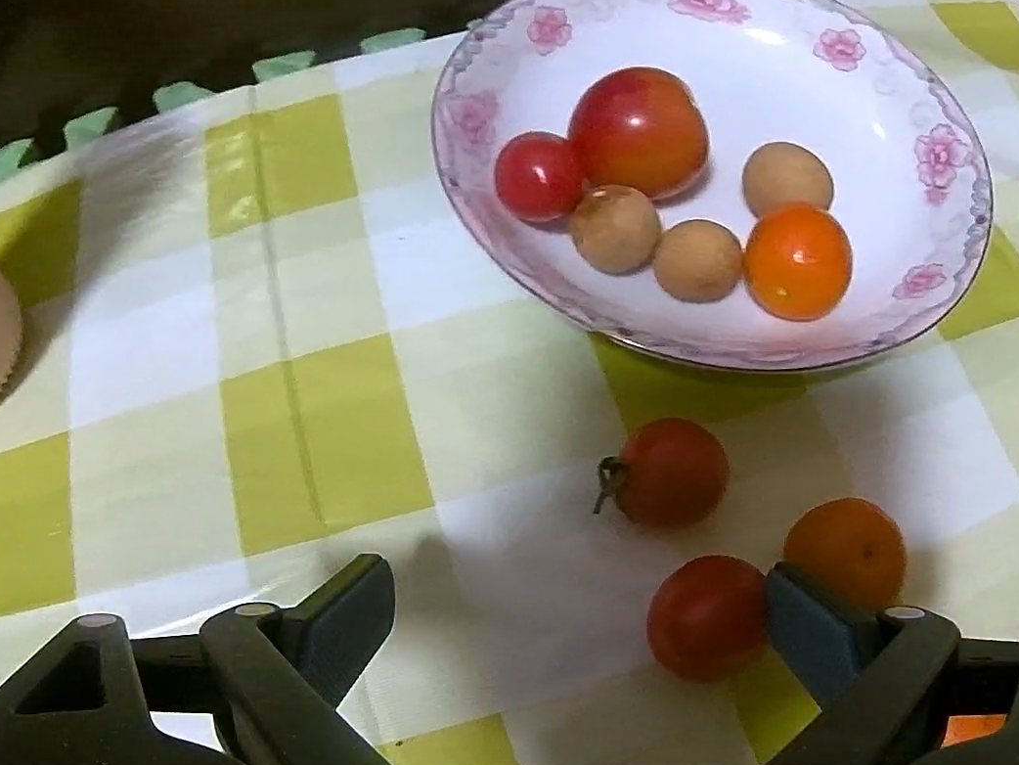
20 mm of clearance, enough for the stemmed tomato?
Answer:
No
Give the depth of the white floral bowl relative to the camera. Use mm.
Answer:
231 mm
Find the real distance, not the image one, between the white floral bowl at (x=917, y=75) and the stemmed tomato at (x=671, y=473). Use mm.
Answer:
181 mm
